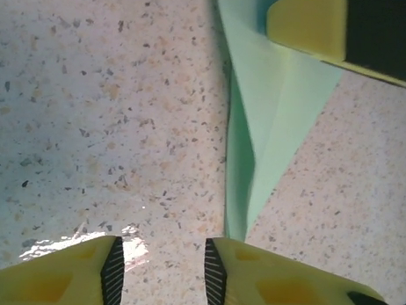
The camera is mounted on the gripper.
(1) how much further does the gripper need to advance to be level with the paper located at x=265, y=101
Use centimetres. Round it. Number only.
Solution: 10
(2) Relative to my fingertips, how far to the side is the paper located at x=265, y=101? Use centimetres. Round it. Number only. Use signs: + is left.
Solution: -5
